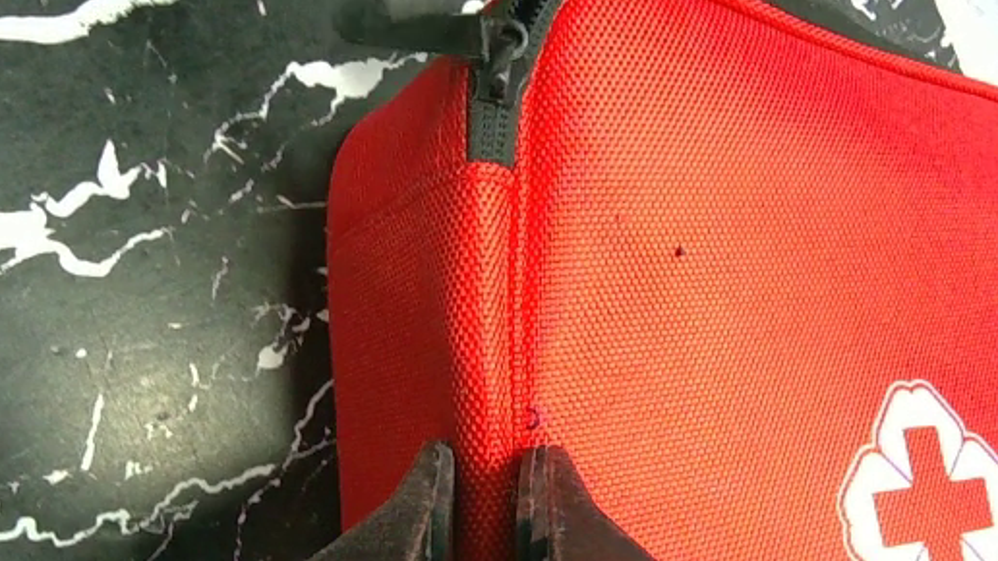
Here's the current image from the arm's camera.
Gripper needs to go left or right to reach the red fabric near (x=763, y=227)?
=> Confirmed: right.
